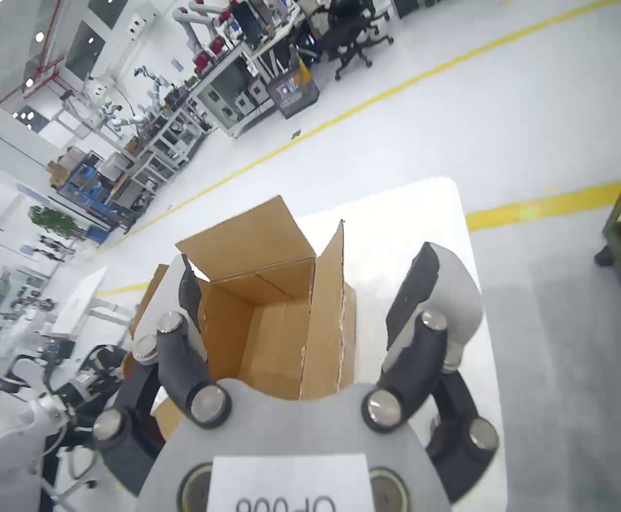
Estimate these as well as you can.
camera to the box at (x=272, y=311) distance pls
594mm.

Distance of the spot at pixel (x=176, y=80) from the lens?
4971mm.

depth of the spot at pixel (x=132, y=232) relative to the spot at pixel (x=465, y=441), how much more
4650mm.

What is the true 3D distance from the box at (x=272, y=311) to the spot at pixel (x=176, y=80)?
6415mm.

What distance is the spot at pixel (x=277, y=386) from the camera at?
488mm.

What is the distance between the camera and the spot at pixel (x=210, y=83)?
3263mm.

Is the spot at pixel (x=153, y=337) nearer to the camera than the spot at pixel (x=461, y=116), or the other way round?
The spot at pixel (x=153, y=337).

